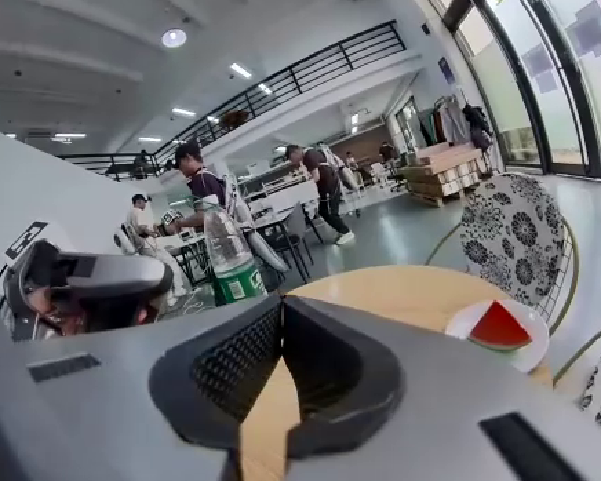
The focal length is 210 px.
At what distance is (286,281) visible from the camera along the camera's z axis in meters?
2.32

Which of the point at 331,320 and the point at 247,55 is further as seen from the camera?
the point at 247,55

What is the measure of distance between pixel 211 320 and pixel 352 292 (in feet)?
1.46

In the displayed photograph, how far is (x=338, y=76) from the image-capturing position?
3.20 meters

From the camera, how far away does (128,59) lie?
2.62 m

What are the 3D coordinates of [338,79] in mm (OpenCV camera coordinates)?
(798, -3034, 3223)

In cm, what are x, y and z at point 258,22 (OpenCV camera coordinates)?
(-82.9, -458.8, 288.6)

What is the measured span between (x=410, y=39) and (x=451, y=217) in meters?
3.39

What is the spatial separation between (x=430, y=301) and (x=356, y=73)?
14.144 ft

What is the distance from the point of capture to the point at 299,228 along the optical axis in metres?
2.13

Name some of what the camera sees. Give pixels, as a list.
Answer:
- slice (501, 325)

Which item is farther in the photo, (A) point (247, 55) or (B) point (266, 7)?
(A) point (247, 55)

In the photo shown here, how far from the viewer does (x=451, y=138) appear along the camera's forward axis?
256.9 centimetres

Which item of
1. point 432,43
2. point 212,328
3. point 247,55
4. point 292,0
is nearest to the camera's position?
point 212,328

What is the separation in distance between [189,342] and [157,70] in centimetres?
600.9

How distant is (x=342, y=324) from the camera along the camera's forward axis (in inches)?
3.32

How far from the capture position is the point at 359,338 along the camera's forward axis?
0.07 meters

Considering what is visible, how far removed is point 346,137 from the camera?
5.45 meters
